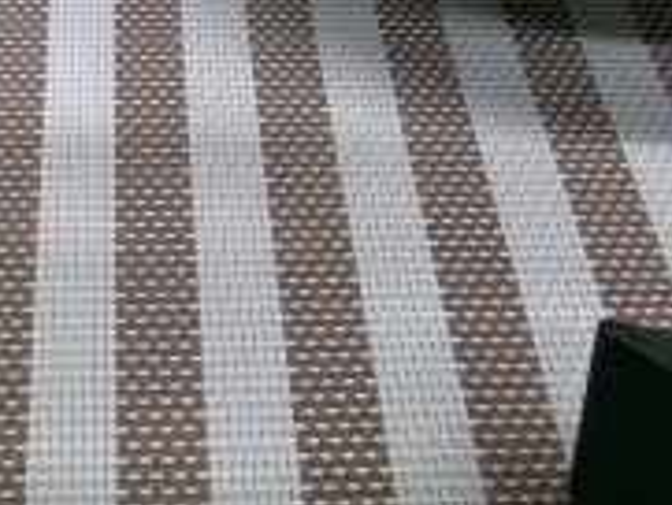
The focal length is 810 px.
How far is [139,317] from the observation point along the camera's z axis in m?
0.11

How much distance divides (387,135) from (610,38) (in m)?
0.05

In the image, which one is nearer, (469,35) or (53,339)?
(53,339)

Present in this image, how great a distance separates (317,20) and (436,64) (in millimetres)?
21

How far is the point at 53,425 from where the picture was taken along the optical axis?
9.7cm

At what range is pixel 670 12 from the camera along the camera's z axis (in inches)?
6.36

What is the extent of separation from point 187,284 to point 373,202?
1.24 inches

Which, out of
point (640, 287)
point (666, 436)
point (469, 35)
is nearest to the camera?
point (666, 436)

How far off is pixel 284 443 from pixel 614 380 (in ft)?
0.13

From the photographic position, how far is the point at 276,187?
12.4 centimetres

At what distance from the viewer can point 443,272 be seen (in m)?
0.12

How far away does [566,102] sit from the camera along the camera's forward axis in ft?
0.47

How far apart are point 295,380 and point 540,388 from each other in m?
0.03

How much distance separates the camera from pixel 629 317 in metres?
0.12

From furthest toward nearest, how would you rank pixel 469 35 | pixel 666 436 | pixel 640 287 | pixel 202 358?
pixel 469 35 > pixel 640 287 > pixel 202 358 > pixel 666 436

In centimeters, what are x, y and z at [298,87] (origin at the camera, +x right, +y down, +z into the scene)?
(-0.7, -2.7, 13.5)

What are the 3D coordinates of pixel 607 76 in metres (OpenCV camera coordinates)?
(0.043, -0.029, 0.149)

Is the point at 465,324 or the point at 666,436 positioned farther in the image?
the point at 465,324

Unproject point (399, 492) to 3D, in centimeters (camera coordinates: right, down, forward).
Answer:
(0.8, 3.0, 10.2)

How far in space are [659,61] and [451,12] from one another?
0.04m

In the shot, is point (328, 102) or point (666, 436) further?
point (328, 102)

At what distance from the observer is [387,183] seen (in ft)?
0.42

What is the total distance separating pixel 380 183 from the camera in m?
0.13
